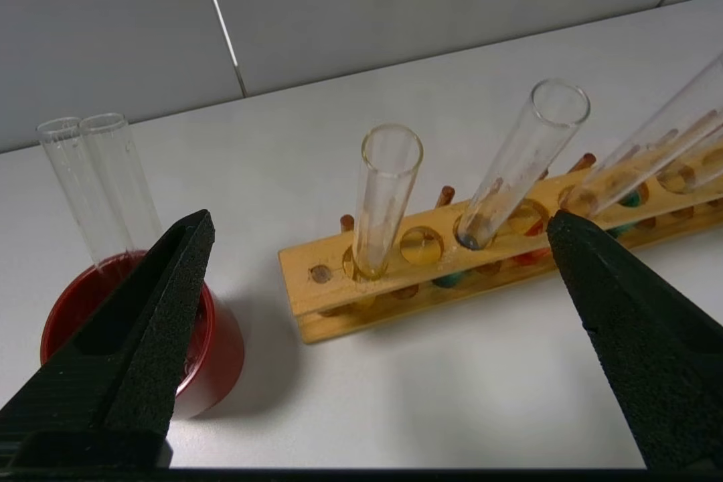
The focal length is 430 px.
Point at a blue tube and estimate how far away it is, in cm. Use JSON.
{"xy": [513, 167], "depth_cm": 15.2}
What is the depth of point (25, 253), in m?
0.32
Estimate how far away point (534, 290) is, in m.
0.30
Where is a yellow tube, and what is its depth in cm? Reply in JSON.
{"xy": [387, 194], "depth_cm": 14.5}
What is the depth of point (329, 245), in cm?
22.0
